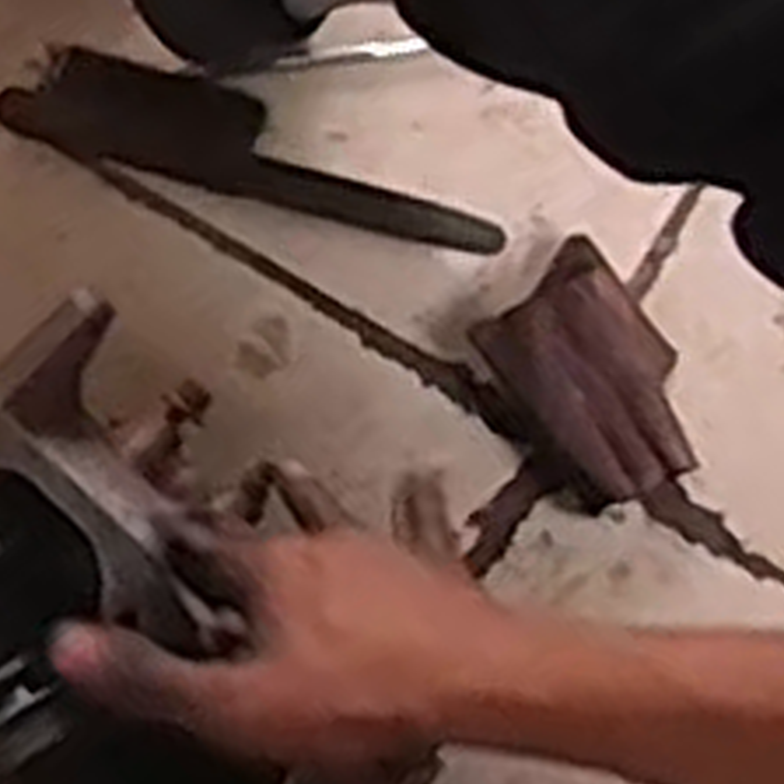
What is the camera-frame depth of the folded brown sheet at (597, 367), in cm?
87.5
